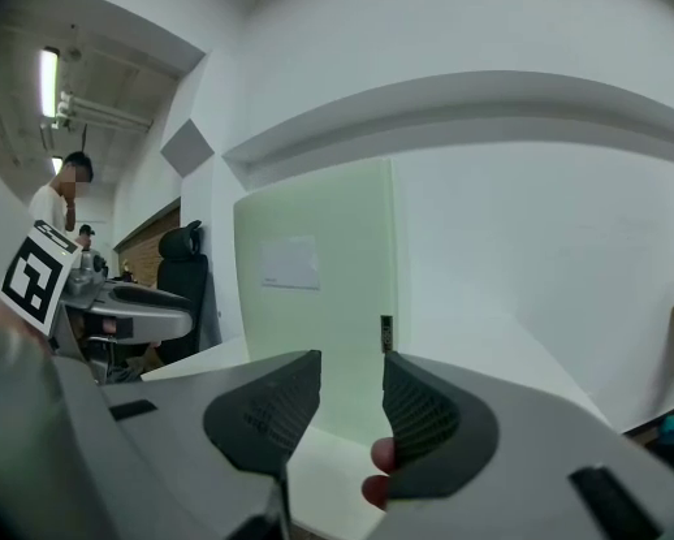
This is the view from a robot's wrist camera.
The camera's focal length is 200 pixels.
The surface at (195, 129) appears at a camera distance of 678 millimeters.
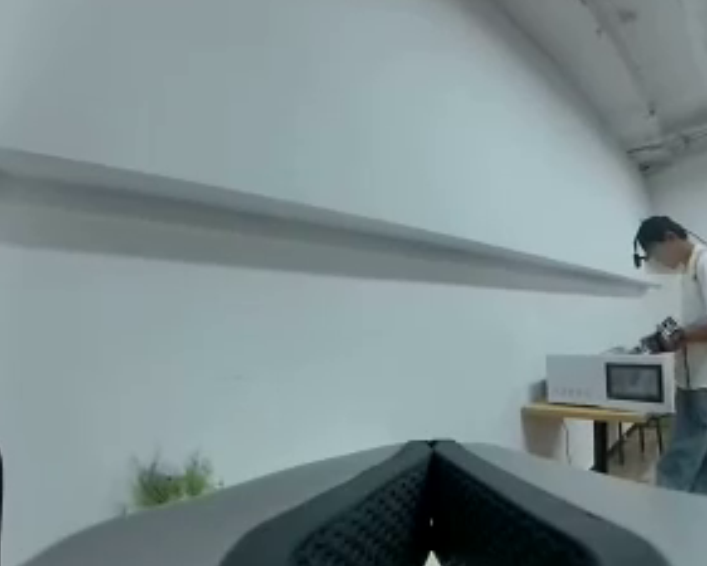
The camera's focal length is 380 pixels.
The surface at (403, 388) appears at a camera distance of 1311 millimeters.
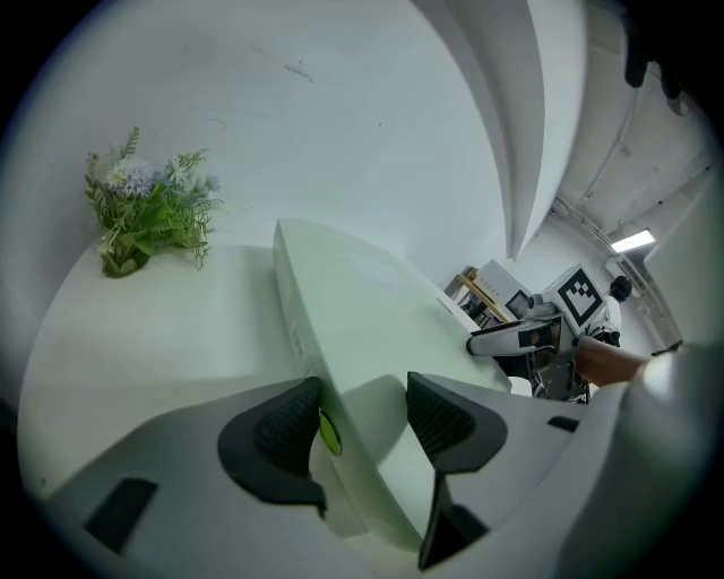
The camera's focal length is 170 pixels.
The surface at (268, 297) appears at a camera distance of 190 millimeters.
